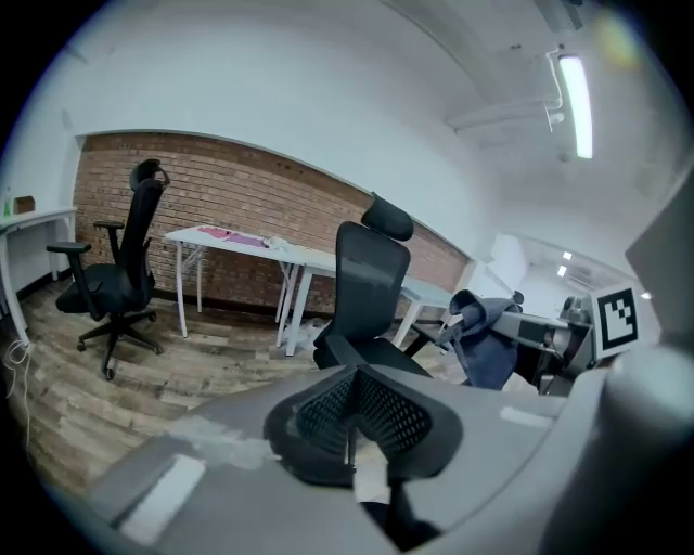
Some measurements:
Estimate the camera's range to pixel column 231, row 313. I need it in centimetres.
128.4
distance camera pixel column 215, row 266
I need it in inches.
44.8
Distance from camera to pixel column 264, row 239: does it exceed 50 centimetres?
yes
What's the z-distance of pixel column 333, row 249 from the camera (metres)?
1.542
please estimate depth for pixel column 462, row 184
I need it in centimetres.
175.0
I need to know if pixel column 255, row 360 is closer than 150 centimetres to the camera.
yes
